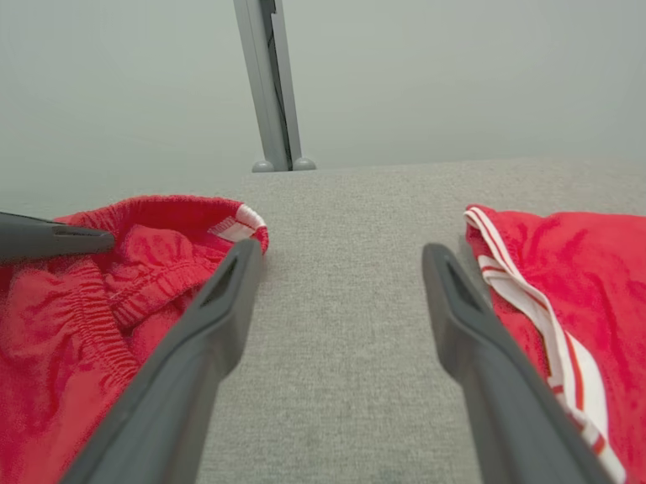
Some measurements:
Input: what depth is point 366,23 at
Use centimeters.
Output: 56.4 centimeters
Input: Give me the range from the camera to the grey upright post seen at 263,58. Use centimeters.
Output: 61.1 centimeters
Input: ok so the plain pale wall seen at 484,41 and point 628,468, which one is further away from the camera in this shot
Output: the plain pale wall seen at 484,41
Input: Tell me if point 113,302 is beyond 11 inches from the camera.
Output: no
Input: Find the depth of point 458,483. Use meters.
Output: 0.159 meters
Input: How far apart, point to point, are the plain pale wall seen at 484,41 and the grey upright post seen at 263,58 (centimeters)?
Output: 32.0 centimeters
